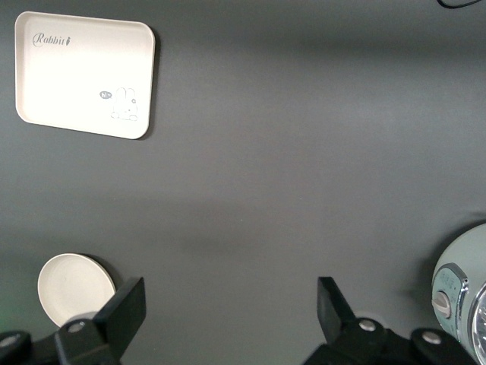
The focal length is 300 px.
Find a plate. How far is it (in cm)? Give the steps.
Location: (85, 68)
Edge pixels: (76, 129), (87, 17)
Span in pixels = √((87 - 76)² + (129 - 17)²) = 113 px
Actual span ≈ 22.3 cm
Depth = focal length × actual span / span in pixels = 300 × 22.3 / 113 = 59.2 cm
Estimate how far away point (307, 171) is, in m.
0.554
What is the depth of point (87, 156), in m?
0.630
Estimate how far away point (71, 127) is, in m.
0.623
